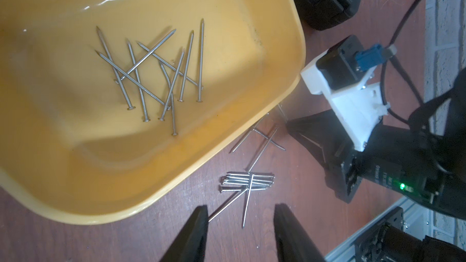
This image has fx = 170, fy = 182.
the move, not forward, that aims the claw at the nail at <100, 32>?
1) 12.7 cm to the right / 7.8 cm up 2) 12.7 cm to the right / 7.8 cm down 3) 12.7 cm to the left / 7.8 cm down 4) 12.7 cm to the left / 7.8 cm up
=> 4
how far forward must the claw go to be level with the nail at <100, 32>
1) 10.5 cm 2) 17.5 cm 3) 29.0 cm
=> 1
